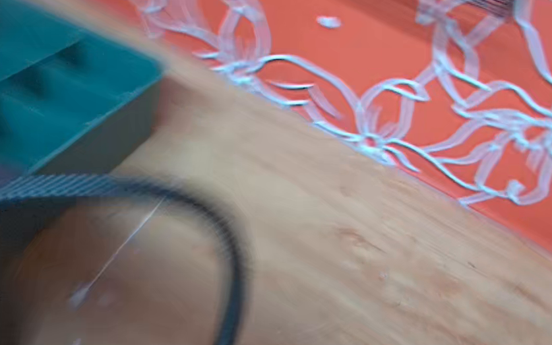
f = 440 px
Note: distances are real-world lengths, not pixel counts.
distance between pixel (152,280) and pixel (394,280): 0.247 m
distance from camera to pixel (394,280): 0.481 m
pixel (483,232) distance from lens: 0.562 m
